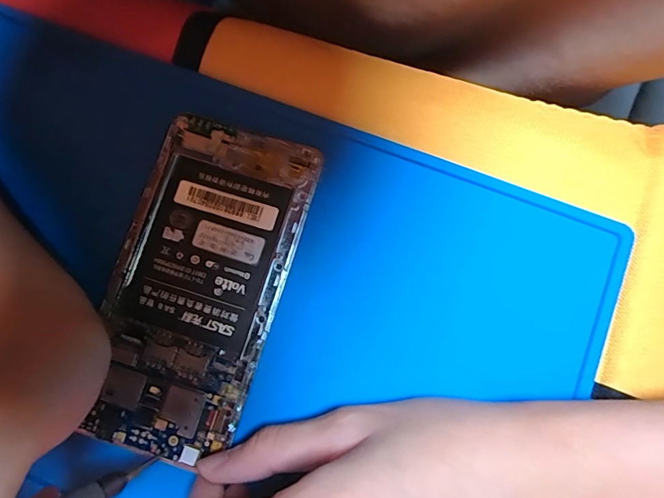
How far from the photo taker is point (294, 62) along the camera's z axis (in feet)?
0.685

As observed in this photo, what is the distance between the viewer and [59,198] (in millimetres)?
198

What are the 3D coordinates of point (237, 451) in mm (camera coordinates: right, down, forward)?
(-35, 75, 153)

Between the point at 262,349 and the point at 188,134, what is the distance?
0.331 feet

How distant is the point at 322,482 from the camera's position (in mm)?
120

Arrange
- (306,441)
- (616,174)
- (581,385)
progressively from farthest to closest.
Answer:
(616,174) → (581,385) → (306,441)

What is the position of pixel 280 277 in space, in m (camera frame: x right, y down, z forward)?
(-0.022, 0.012, 0.178)

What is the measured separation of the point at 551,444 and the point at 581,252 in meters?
0.089

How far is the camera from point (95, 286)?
0.591 ft

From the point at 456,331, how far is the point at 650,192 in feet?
0.345

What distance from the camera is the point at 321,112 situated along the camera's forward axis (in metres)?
0.205

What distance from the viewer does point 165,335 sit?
0.172 metres

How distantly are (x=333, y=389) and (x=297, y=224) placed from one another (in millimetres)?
71

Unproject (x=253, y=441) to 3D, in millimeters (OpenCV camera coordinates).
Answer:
(-29, 71, 153)

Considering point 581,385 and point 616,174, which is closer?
point 581,385

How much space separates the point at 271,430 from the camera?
0.509 ft

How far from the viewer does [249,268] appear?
0.180 metres

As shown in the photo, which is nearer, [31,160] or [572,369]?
[572,369]

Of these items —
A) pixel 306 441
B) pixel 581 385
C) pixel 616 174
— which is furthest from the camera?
pixel 616 174

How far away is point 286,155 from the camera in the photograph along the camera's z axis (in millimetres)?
189

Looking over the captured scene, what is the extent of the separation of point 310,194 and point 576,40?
0.167 m

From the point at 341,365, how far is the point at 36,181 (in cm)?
16.5
